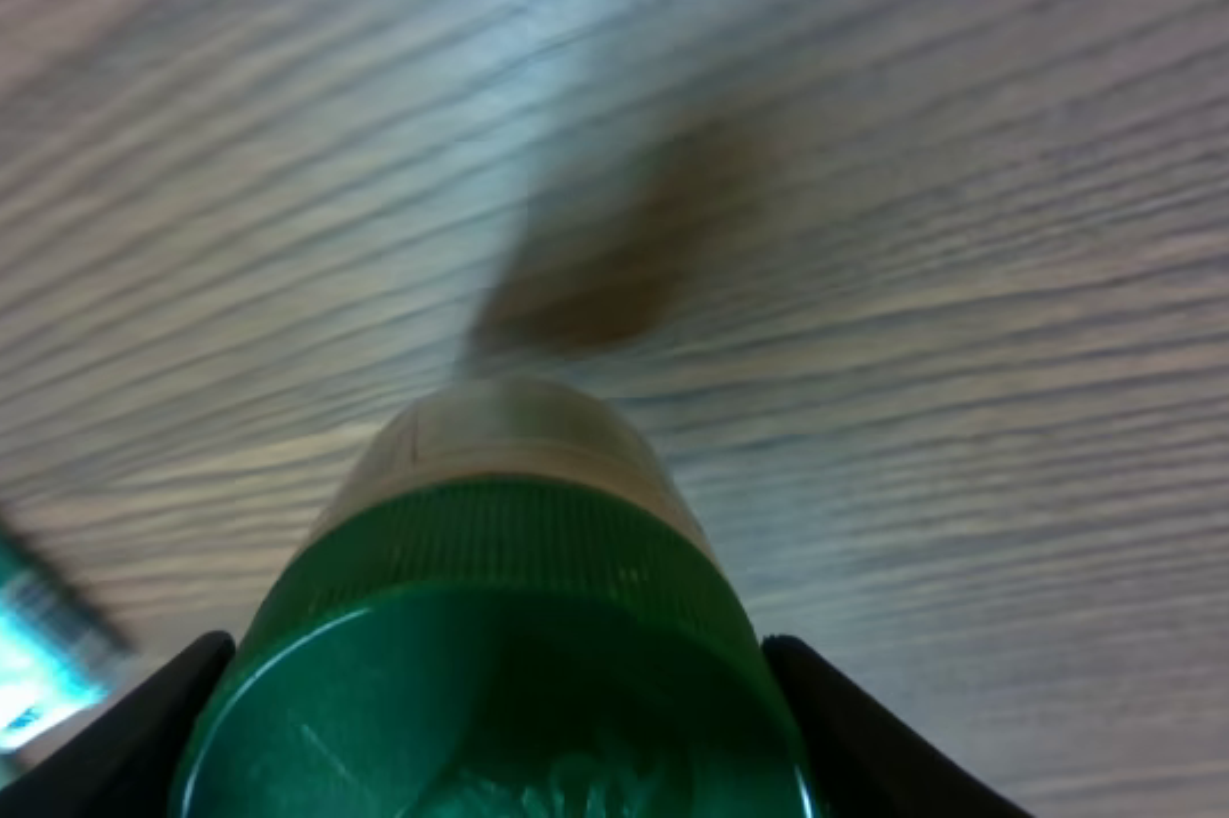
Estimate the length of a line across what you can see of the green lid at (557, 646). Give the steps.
True size ≈ 5.4 cm
Edges: (241, 646), (754, 646)
Size in pixels = 754 − 241 = 513 px
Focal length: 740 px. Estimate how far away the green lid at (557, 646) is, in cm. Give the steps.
Distance from the camera = focal length × true size ÷ size in pixels = 740 × 5.4 ÷ 513 = 7.8 cm
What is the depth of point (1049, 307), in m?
0.172
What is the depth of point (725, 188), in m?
0.172
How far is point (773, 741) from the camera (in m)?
0.073
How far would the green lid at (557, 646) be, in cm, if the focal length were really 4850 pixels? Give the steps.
Distance from the camera = focal length × true size ÷ size in pixels = 4850 × 5.4 ÷ 513 = 51.1 cm
